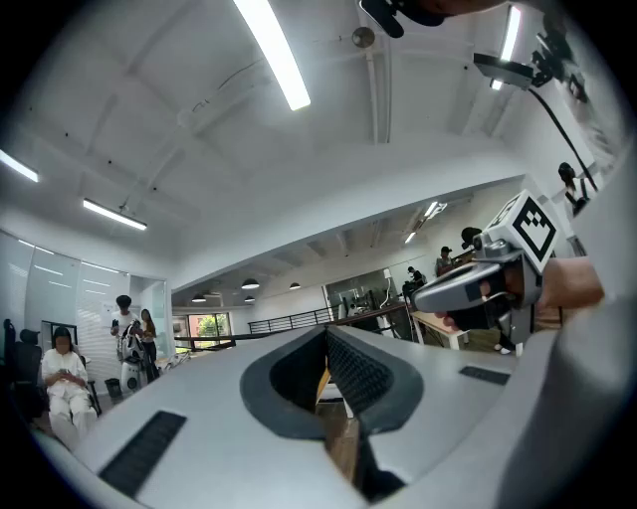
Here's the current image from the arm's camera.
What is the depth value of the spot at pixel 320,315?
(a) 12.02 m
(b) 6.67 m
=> (b)
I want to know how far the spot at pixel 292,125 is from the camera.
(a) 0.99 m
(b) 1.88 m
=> (b)
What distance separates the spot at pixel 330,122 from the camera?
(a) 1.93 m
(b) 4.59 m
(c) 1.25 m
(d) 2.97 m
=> (a)
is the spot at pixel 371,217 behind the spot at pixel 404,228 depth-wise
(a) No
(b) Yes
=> (a)
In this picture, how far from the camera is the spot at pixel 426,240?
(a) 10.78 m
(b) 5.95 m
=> (b)
